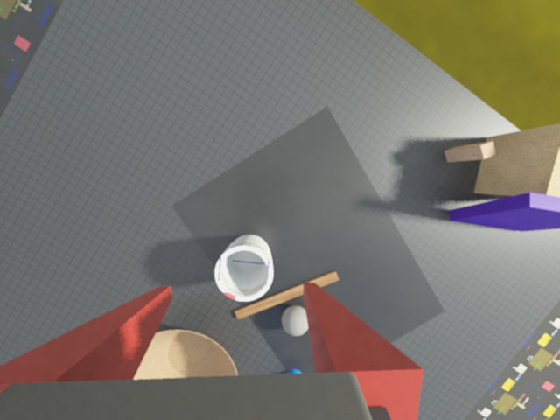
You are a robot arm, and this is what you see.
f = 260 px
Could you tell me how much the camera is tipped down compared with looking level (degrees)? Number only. 82
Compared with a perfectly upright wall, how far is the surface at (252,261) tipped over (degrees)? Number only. 90
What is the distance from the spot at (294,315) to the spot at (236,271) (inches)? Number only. 4
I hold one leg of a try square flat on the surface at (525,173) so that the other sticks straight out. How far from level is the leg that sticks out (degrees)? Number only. 0
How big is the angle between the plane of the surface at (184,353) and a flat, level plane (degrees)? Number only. 0
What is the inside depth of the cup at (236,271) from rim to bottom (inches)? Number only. 3
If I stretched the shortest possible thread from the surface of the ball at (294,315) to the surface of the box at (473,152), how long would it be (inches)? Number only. 12
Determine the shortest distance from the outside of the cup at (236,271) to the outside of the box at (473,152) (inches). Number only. 11
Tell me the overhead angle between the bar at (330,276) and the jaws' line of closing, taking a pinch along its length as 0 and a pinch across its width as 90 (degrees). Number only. 21
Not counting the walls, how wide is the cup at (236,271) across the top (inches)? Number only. 2
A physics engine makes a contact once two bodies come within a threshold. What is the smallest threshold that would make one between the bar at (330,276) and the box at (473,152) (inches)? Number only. 9
